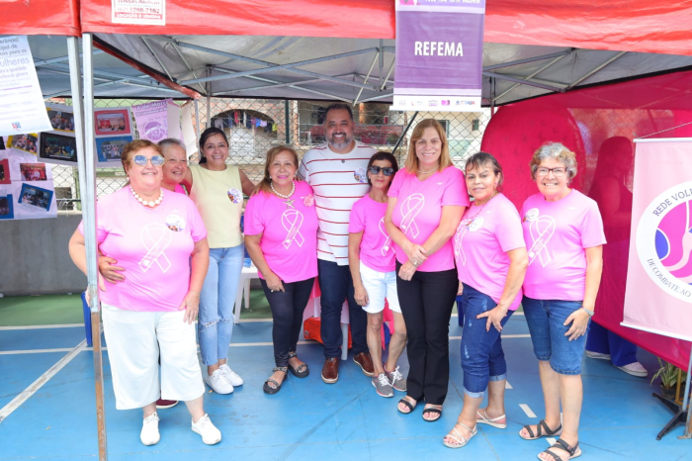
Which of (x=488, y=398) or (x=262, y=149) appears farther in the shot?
(x=262, y=149)

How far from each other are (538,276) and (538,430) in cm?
93

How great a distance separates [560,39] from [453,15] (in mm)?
520

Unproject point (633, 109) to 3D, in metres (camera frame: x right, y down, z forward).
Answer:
(1.86, -0.78, 3.01)

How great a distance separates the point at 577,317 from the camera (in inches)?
87.2

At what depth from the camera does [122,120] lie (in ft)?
13.5

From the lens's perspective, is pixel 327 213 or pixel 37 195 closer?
pixel 327 213

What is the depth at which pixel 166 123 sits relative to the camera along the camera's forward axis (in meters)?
3.98

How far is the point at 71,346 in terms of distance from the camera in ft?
12.7

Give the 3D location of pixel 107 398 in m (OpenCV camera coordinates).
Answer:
(-1.57, 1.10, 3.05)

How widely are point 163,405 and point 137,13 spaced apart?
226cm

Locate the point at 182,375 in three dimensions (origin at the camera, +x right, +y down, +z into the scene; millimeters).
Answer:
(-888, 786, 2521)

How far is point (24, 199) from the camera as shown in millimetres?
5059

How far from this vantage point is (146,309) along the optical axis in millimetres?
2357

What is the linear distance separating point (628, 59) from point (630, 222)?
117 centimetres

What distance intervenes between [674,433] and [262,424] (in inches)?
92.7

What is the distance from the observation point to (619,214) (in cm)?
306

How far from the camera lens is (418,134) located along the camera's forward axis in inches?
101

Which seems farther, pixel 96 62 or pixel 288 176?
pixel 96 62

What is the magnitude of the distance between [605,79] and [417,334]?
8.38 feet

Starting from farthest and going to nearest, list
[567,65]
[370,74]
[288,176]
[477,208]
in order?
[370,74]
[567,65]
[288,176]
[477,208]

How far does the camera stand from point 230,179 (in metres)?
3.04

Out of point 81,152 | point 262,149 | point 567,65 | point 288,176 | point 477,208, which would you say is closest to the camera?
point 81,152
